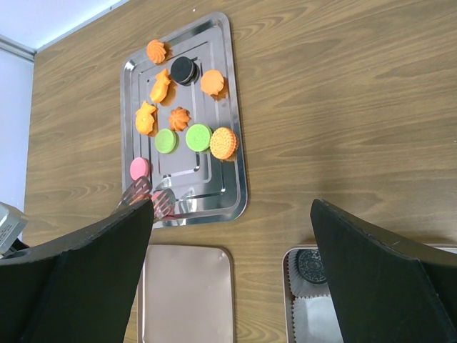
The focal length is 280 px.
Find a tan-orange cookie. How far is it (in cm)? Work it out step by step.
Location: (180, 118)
Edges: (173, 129), (183, 109)
Apparent span = sqrt((183 - 173)**2 + (129 - 109)**2) = 22 px
Real span ~ 3.9 cm
Distance from the camera = focal length * real span / apparent span = 280 * 3.9 / 22 = 49.6 cm
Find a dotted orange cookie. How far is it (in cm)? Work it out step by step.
Location: (224, 141)
Edges: (216, 157), (230, 129)
Apparent span = sqrt((230 - 216)**2 + (157 - 129)**2) = 31 px
Real span ~ 4.7 cm
Distance from the camera = focal length * real span / apparent span = 280 * 4.7 / 31 = 42.5 cm
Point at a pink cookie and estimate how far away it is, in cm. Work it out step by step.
Location: (140, 164)
Edges: (139, 157), (139, 176)
Apparent span = 176 - 157 = 19 px
Real span ~ 3.6 cm
Distance from the camera = focal length * real span / apparent span = 280 * 3.6 / 19 = 53.1 cm
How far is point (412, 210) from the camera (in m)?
0.311
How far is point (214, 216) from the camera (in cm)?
42.5
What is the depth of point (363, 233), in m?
0.094
